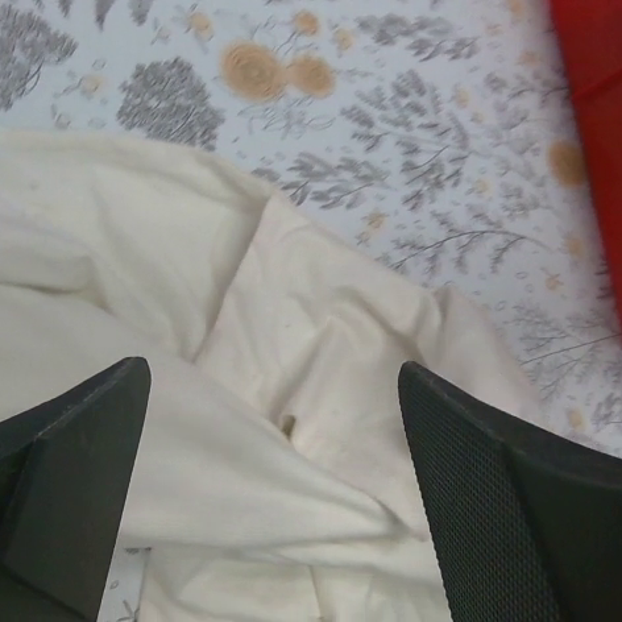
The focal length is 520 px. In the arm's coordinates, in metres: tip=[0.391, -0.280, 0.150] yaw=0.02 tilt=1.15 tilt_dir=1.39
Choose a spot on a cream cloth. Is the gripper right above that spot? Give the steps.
Cream cloth: at (34, 258)
Where the gripper would land: (190, 394)
Error right in the picture: about -0.070 m
Error up in the picture: about 0.057 m
Picture right, in the arm's axes = (cos(yaw), sin(yaw)) = (cos(0.02), sin(0.02)) = (1.000, 0.020)
Picture up, in the arm's axes = (-sin(yaw), cos(yaw)) = (-0.020, 1.000)
Move = error right * picture right + error up * picture up = -0.070 * (1.000, 0.020) + 0.057 * (-0.020, 1.000) = (-0.071, 0.056) m
New position = tip + move = (0.391, -0.280) + (-0.071, 0.056) = (0.320, -0.224) m
Length of the move = sqrt((-0.071)^2 + 0.056^2) = 0.090 m
Lined up (within 0.02 m)? 0.090 >= 0.02, so no
